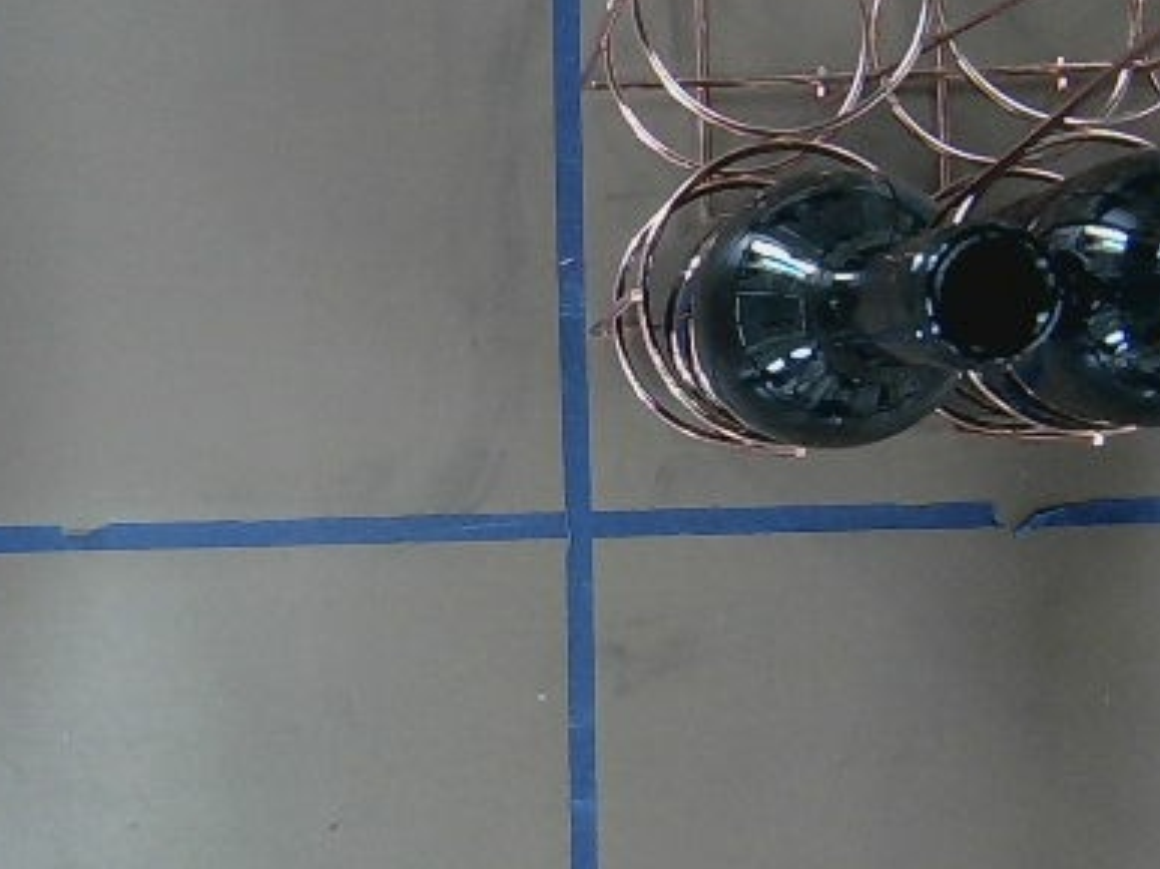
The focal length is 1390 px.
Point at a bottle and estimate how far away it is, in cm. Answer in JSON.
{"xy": [830, 314], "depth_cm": 31.6}
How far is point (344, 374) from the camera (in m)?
0.51
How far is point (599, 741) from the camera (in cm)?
51.4
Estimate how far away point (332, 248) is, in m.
0.51
